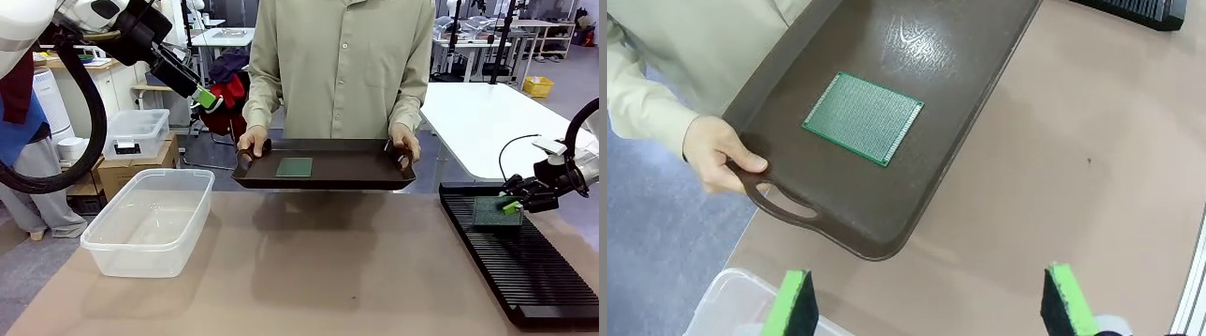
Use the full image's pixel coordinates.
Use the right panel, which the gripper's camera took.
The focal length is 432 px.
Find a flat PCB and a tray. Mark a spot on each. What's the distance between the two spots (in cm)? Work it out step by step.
Flat PCB: pixel (863, 116), depth ≈ 48.8 cm
Tray: pixel (941, 54), depth ≈ 50.3 cm
Difference across the image ≈ 11.6 cm
Depth difference = 50.3 - 48.8 = 1.5 cm
Straight-line distance = sqrt(difference across the image^2 + depth difference^2) = sqrt(11.6^2 + 1.5^2) = 11.7 cm
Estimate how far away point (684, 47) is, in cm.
50.2
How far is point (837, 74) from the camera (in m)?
0.527
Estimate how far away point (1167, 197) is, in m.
0.536
